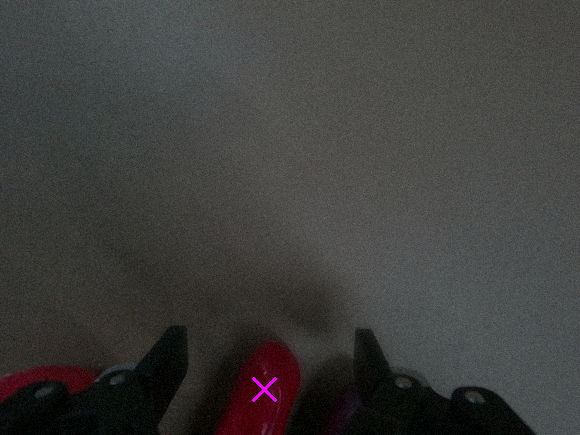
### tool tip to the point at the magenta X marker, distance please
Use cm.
~3.1 cm

